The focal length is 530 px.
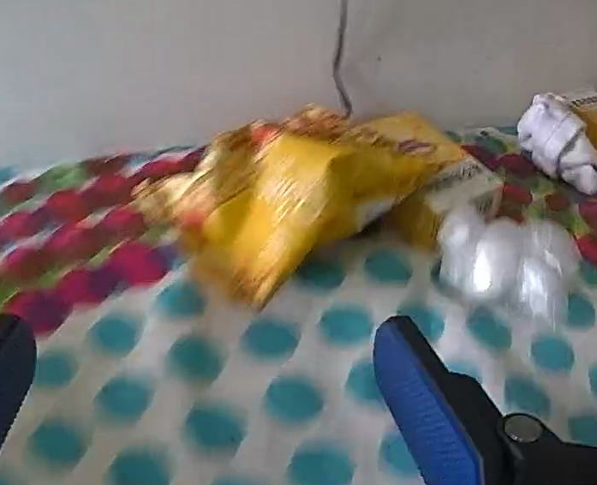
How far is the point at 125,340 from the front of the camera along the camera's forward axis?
226 mm

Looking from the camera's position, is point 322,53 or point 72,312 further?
point 322,53

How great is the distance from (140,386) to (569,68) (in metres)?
0.370

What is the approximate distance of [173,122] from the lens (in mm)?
328

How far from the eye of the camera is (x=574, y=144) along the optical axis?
29.8 centimetres

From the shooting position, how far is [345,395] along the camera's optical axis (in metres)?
0.212

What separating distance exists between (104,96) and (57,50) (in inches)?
1.68

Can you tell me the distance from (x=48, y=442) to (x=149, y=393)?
4.7 centimetres

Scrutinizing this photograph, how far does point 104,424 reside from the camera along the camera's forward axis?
0.637ft

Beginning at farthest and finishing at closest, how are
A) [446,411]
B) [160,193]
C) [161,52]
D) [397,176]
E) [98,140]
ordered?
1. [98,140]
2. [161,52]
3. [160,193]
4. [397,176]
5. [446,411]

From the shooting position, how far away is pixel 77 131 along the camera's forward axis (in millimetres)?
318

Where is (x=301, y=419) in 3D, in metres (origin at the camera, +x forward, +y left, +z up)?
(0.203, -0.003, -0.071)

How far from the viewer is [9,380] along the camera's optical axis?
0.090 metres

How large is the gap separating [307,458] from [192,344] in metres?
0.073

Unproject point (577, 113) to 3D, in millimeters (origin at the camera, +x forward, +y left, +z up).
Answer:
(335, -206, 84)

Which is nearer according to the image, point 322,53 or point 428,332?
point 428,332

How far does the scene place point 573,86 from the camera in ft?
1.215

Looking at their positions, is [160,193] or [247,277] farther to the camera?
[160,193]

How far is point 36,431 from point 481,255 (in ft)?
0.674

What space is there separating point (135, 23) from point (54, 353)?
192 mm

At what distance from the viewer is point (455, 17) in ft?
1.033

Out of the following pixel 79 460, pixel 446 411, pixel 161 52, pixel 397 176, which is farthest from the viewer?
pixel 161 52

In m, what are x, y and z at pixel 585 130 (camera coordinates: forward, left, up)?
(0.331, -0.209, 0.071)
